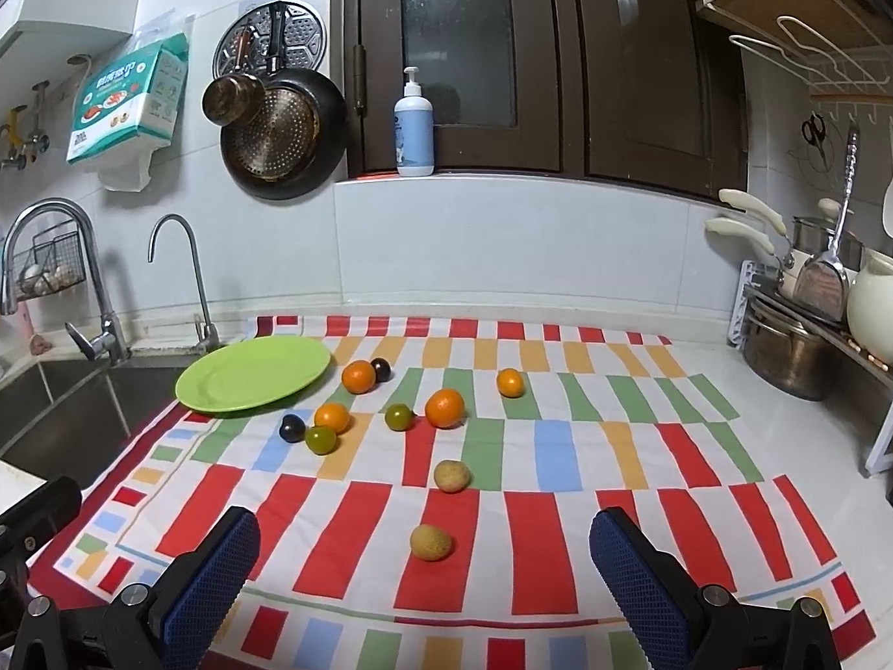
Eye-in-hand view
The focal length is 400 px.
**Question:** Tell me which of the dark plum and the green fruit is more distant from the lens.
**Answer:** The dark plum

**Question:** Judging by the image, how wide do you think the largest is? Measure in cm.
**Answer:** 4.1 cm

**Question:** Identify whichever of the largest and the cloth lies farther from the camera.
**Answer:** The largest

